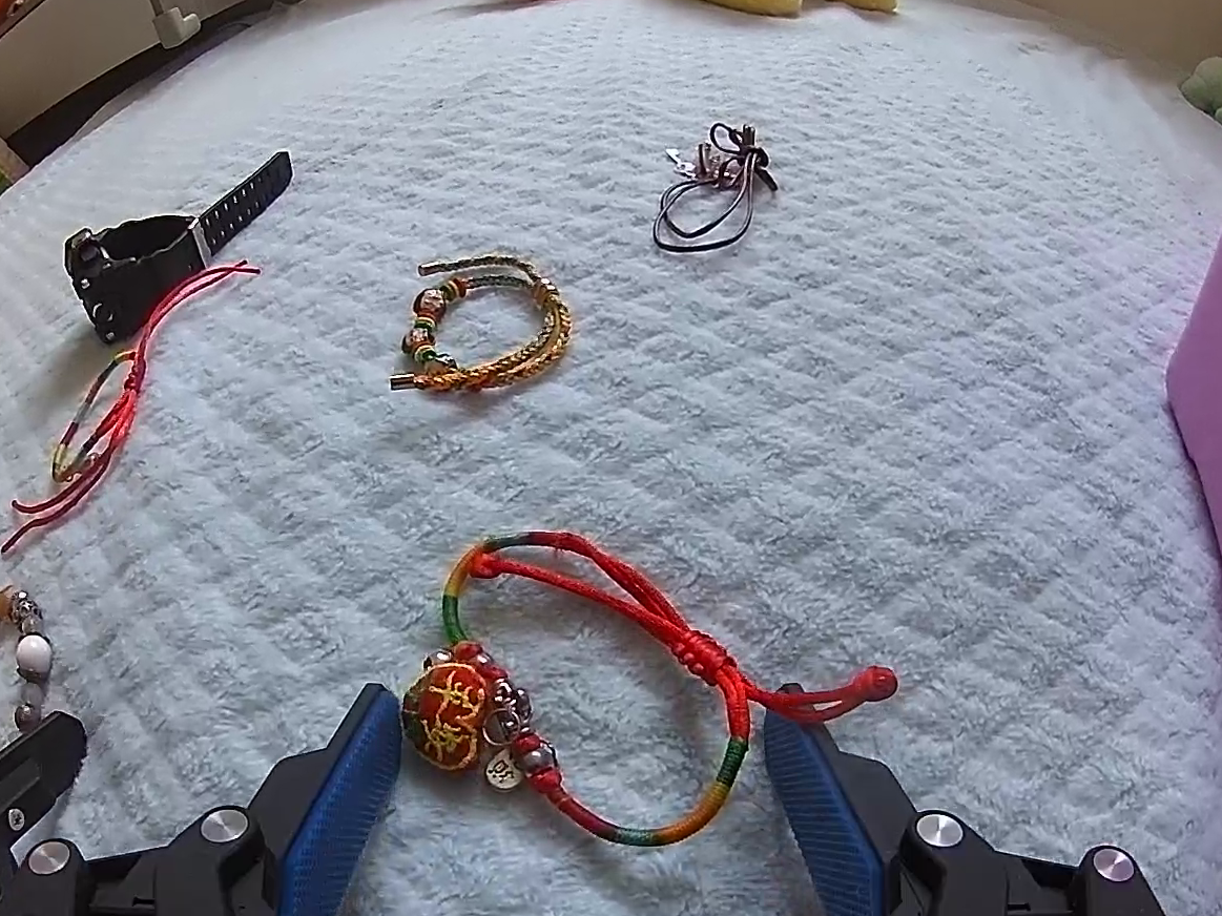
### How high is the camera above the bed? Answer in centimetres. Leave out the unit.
12

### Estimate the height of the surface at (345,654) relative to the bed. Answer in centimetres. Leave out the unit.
0

